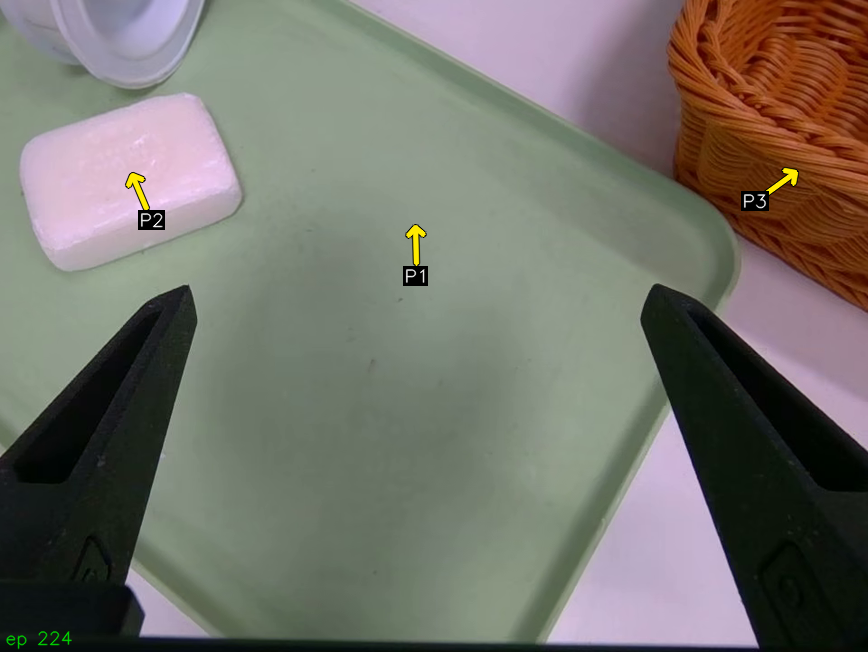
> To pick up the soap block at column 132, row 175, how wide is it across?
approx. 85 millimeters
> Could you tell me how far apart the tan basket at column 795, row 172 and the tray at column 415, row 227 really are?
approx. 145 millimeters
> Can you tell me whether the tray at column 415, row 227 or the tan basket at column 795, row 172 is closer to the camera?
the tan basket
